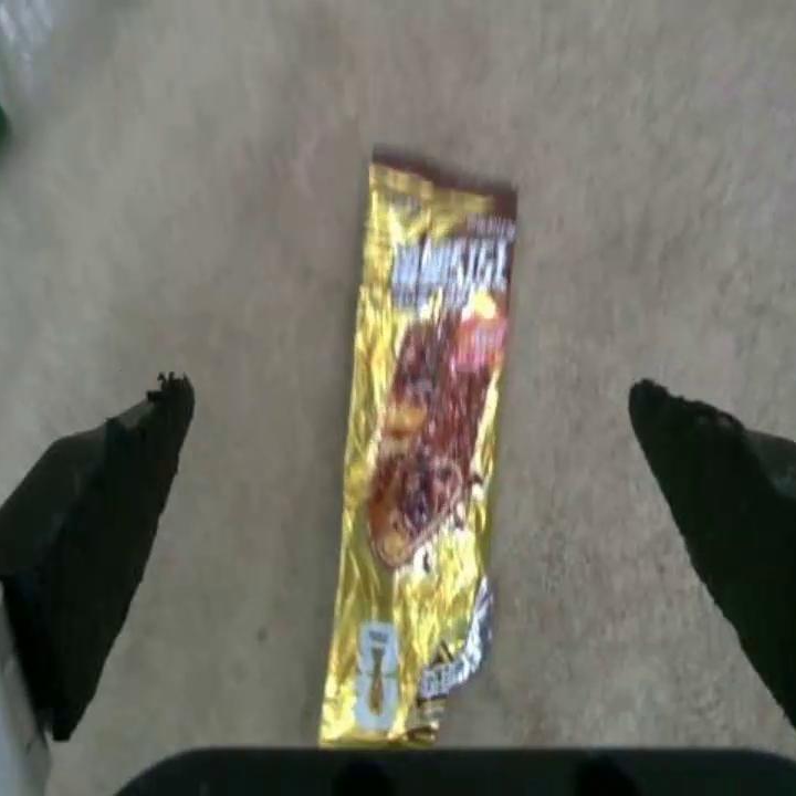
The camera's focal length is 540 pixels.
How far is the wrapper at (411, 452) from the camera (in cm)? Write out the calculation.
Actual size ≈ 7.0 cm
Edge pixels: (345, 447), (493, 460)
Apparent size = sqrt((493 - 345)^2 + (460 - 447)^2) = 149 px
Distance from the camera = focal length * actual size / apparent size = 540 * 7.0 / 149 = 25.4 cm
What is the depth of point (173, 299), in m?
0.27
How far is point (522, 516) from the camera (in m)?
0.26
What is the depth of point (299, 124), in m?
0.28
